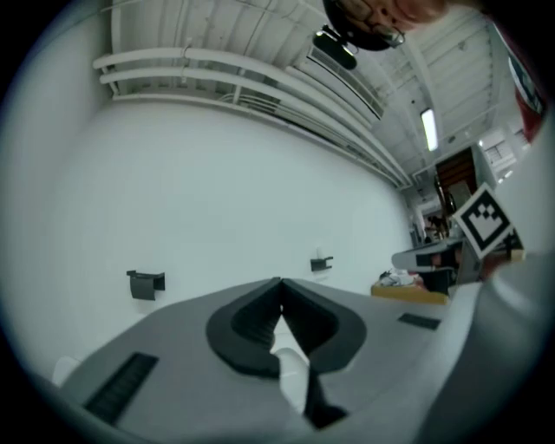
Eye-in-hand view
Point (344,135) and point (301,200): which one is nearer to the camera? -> Point (301,200).
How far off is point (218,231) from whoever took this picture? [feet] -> About 2.4 ft.
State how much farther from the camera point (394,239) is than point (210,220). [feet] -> About 3.9 ft.
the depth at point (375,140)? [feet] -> About 5.0 ft.
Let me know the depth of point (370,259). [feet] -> About 4.5 ft.
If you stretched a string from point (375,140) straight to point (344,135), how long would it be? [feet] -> About 1.7 ft.
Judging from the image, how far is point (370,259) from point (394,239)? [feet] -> About 3.7 ft.
